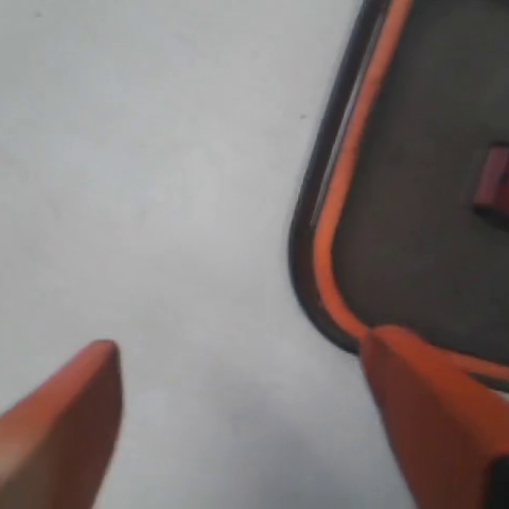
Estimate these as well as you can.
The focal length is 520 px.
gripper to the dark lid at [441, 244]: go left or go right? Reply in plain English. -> Right!
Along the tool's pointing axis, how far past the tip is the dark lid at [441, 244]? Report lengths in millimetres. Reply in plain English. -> 86 millimeters forward.
